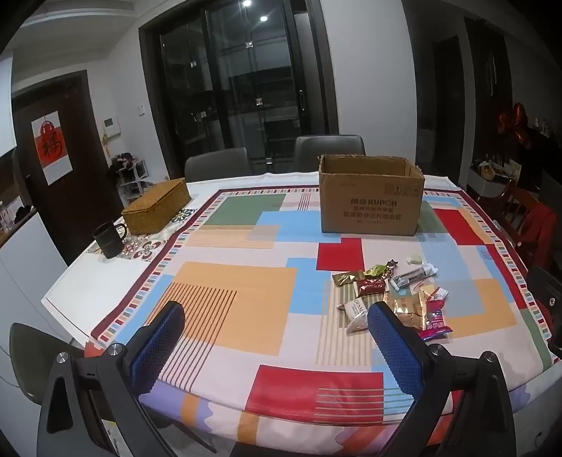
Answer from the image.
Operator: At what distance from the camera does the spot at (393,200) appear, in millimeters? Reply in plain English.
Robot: The distance between the lens and the spot at (393,200) is 421 millimeters.
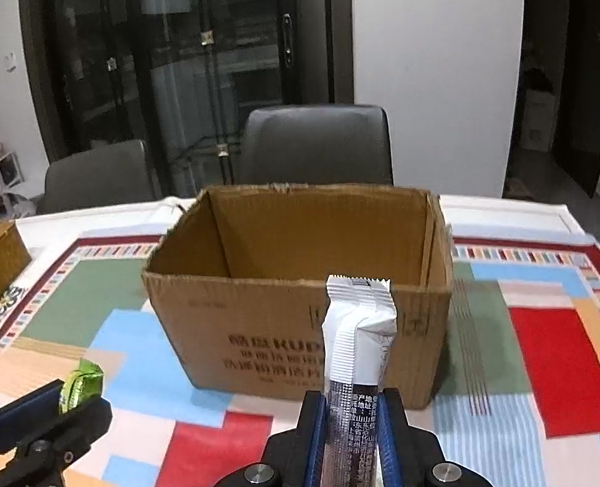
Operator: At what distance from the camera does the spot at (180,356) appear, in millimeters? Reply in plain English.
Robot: The distance between the lens and the spot at (180,356) is 323 millimeters.
